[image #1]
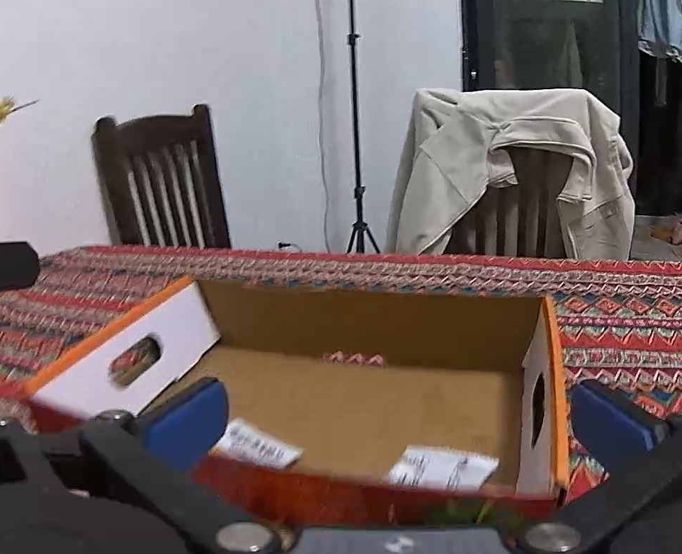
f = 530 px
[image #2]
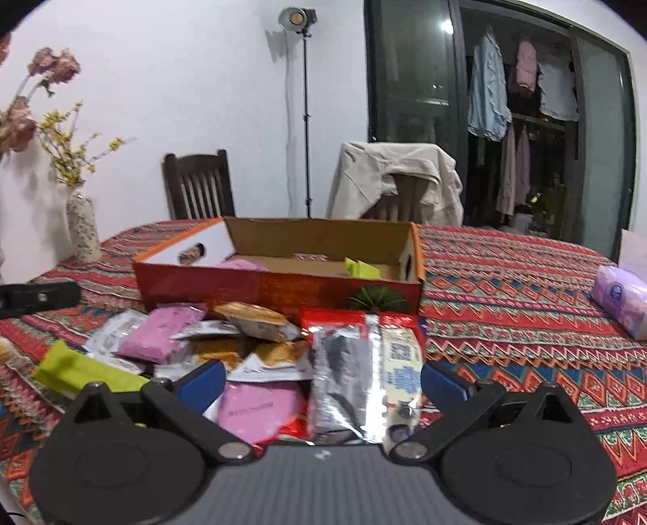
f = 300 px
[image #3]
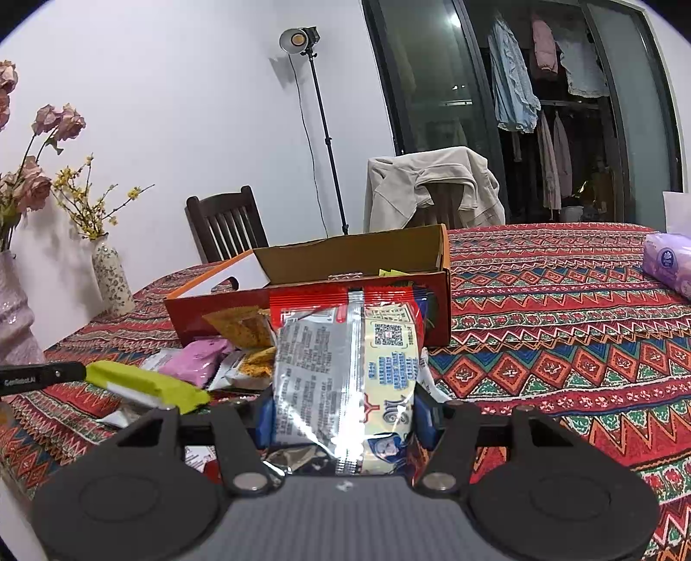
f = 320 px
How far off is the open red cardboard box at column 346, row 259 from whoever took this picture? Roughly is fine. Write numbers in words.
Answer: fifty centimetres
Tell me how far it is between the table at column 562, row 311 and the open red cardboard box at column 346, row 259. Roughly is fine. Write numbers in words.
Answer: thirty-three centimetres
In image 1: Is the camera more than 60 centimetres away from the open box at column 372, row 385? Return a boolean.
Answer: false
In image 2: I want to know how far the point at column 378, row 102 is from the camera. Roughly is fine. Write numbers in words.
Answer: one hundred seventy-two centimetres
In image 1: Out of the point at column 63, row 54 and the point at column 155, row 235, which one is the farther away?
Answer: the point at column 155, row 235
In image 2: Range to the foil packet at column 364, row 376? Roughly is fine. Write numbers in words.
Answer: seventeen centimetres
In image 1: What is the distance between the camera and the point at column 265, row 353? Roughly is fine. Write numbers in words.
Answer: forty-nine centimetres
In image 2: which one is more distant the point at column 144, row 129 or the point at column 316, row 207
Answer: the point at column 316, row 207
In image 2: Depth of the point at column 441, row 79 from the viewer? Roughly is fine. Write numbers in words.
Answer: one hundred sixty centimetres
